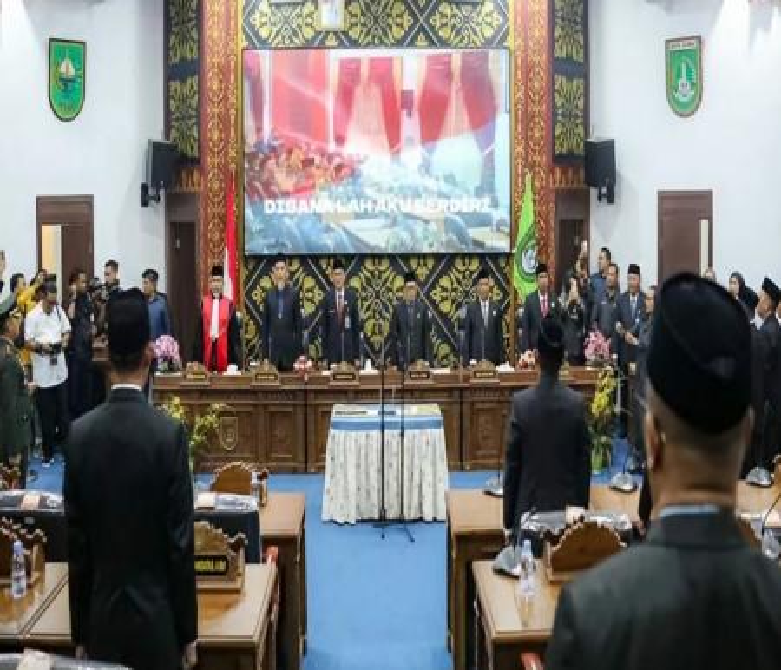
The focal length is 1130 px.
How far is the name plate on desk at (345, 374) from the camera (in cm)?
1050.0
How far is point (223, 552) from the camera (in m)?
4.24
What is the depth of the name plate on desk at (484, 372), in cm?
1055.5
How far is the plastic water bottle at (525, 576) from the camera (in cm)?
416.8
